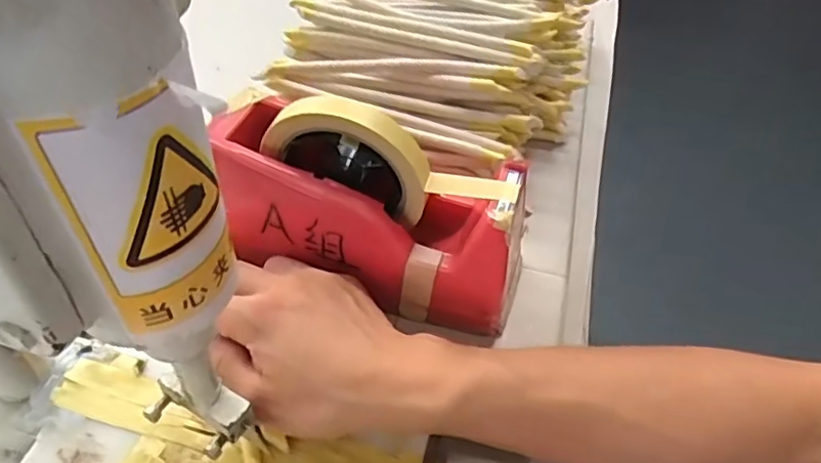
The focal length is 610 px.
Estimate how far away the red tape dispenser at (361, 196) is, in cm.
36.3
